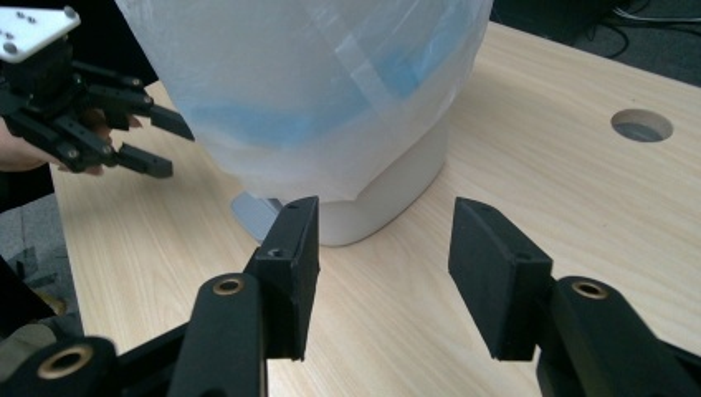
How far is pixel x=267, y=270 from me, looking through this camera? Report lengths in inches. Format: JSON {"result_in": 2.8}
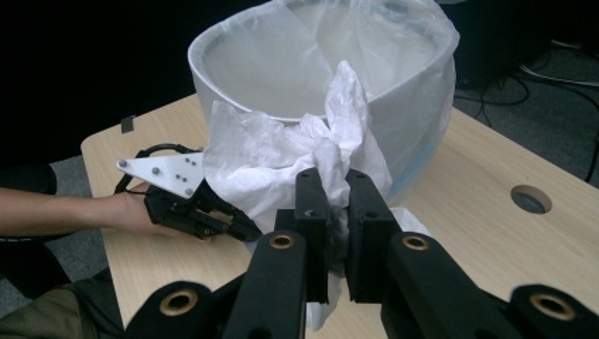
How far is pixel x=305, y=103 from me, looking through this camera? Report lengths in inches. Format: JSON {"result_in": 14.0}
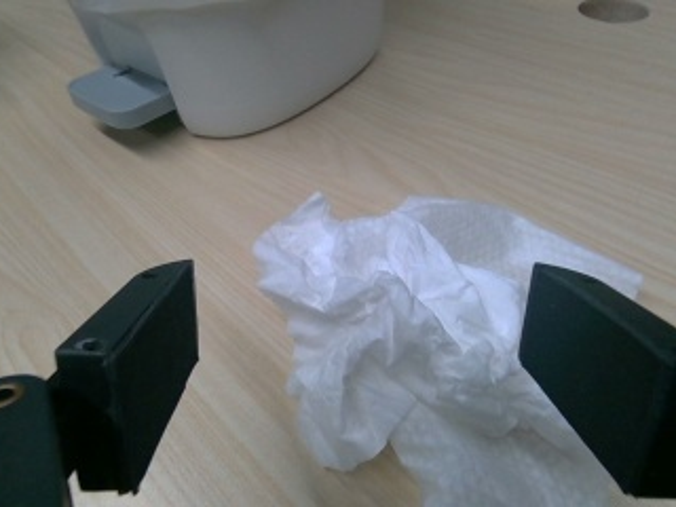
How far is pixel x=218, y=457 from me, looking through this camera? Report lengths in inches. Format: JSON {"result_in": 5.9}
